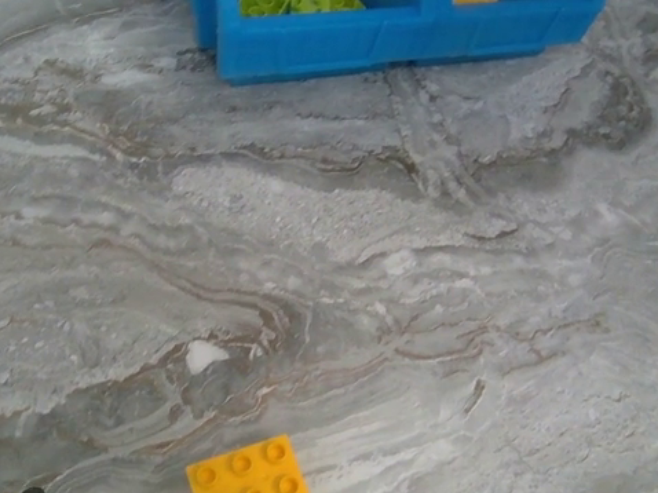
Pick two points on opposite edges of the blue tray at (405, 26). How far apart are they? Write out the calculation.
Real span ~ 30.9 cm
Opposite edges: (197, 37), (581, 37)
Span in pixels = 581 - 197 = 384 px
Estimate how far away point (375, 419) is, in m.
0.282
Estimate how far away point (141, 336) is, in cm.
28.3
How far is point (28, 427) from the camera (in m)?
0.252
